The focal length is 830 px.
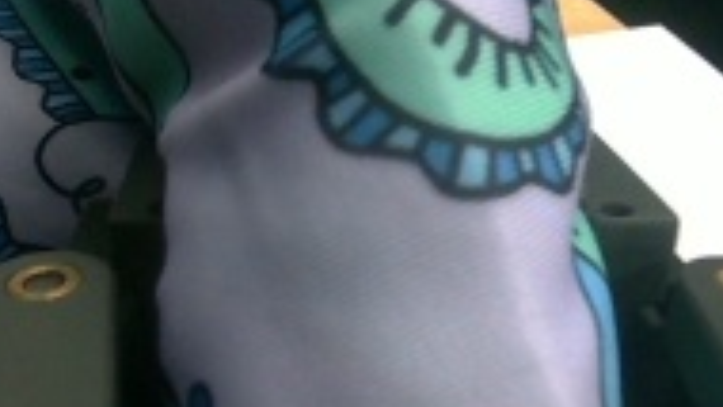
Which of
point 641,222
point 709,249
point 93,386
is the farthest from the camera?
point 709,249

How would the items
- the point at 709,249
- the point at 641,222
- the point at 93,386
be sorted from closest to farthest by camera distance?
the point at 93,386
the point at 641,222
the point at 709,249

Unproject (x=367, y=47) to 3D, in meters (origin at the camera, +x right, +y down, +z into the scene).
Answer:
(0.000, -0.013, 0.072)

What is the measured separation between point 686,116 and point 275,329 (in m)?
0.68

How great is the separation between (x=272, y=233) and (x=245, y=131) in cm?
1.0

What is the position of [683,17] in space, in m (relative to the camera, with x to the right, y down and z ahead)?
(0.527, -0.307, 1.422)

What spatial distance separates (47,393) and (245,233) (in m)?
0.02

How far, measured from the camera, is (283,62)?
7.4cm

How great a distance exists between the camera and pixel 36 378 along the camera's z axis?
6.5 centimetres

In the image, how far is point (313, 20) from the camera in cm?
7.4

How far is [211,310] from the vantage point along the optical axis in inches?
2.84

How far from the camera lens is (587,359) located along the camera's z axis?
71 millimetres

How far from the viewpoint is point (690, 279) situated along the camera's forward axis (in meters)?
0.08

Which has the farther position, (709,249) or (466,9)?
(709,249)

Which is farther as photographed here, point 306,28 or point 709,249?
point 709,249

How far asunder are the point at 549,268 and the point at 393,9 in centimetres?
2.6

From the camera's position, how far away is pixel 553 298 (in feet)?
0.23

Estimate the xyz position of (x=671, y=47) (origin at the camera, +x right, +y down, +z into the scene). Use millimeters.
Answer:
(278, -140, 776)

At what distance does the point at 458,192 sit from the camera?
2.72 inches

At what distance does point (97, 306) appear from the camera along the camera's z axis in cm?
7.4

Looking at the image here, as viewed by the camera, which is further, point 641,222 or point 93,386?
point 641,222
